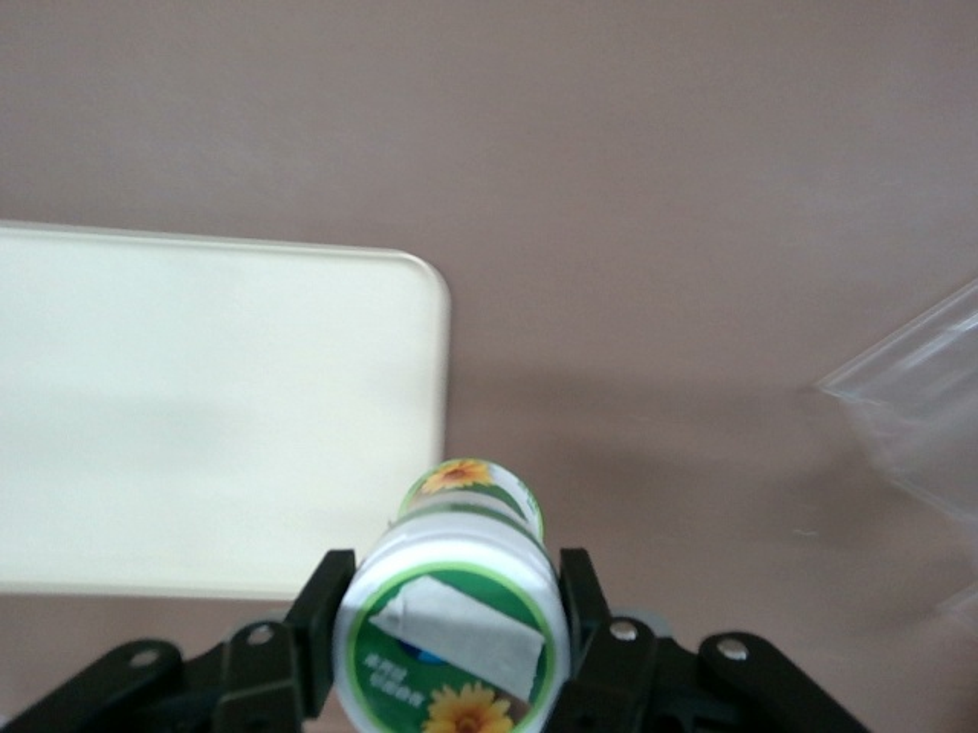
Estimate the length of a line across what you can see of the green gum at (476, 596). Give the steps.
Real span ~ 4.7 cm
Edge pixels: (343, 596), (560, 596)
Span in the image = 560 - 343 = 217 px
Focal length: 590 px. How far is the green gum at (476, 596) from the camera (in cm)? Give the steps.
Depth = focal length * real span / span in the image = 590 * 4.7 / 217 = 12.8 cm
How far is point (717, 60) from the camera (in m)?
0.41
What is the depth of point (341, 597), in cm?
13.2
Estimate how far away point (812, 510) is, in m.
0.48
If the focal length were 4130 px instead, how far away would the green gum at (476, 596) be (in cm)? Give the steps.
Depth = focal length * real span / span in the image = 4130 * 4.7 / 217 = 89.5 cm
